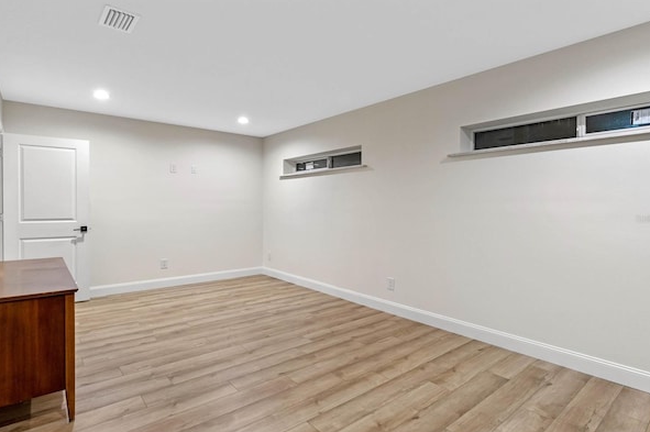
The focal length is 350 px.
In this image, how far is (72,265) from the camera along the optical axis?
4141mm

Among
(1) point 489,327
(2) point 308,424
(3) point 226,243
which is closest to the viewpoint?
(2) point 308,424

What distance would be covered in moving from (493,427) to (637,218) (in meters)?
1.67

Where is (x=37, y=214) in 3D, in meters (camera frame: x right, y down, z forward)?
(-3.20, -0.01, 3.94)

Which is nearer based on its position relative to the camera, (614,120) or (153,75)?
(614,120)

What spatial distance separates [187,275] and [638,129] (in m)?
5.21

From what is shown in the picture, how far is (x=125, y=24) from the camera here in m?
2.32

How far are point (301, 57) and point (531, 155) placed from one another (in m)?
1.99

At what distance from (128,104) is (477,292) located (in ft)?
13.9

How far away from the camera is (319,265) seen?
492 centimetres

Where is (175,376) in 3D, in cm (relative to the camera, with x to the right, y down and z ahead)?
(-102, 110, 241)

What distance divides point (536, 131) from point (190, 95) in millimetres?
3326

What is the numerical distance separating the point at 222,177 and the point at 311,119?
1764 mm

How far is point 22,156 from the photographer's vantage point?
384cm

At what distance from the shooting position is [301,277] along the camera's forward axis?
5.21 m

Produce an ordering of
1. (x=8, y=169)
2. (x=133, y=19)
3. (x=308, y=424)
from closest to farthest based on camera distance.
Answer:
(x=308, y=424), (x=133, y=19), (x=8, y=169)

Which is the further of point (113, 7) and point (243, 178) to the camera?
point (243, 178)

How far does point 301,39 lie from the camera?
253 centimetres

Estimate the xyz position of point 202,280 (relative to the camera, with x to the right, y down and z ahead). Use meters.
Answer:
(-1.84, 0.98, 5.34)

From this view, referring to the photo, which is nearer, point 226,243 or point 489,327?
point 489,327

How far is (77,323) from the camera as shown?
136 inches

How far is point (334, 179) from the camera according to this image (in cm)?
467

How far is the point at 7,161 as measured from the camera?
3.74m
